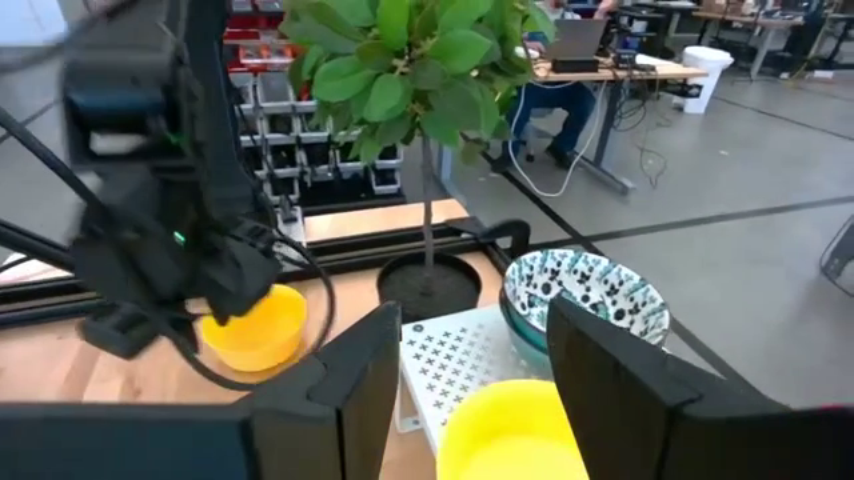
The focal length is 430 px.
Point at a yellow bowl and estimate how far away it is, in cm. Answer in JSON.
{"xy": [244, 346], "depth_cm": 52.3}
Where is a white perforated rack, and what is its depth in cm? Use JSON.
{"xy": [458, 354], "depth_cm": 35.6}
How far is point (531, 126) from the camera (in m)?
3.44
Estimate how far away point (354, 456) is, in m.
0.07
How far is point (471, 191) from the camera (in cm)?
280.6
